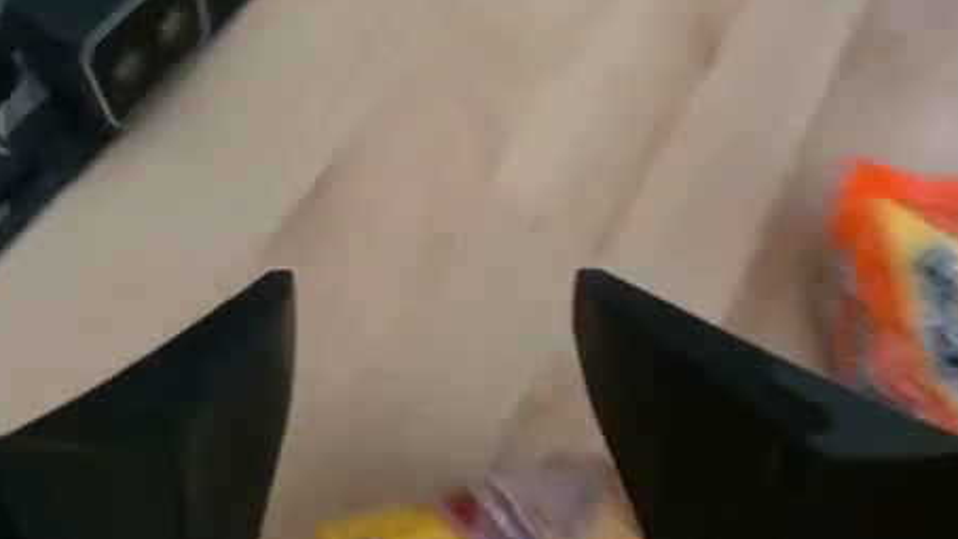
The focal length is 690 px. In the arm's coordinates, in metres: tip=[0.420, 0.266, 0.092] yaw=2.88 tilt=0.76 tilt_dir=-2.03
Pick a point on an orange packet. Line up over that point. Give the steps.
Orange packet: pixel (946, 301)
Going straight down, the gripper lands at: (349, 365)
Error right in the image ≈ 0.173 m
Error up in the image ≈ 0.018 m
Image right, in the arm's axes = (cos(yaw), sin(yaw)) = (cos(2.88), sin(2.88)) = (-0.966, 0.259)
Image up, in the arm's axes = (-sin(yaw), cos(yaw)) = (-0.259, -0.966)
Move = error right * image right + error up * image up = 0.173 * (-0.966, 0.259) + 0.018 * (-0.259, -0.966) = (-0.172, 0.027) m
Goal = tip + move = (0.420, 0.266) + (-0.172, 0.027) = (0.248, 0.293) m
Distance to move = sqrt((-0.172)^2 + 0.027^2) = 0.174 m
Already lined up (within 0.02 m)? 0.174 >= 0.02, so no
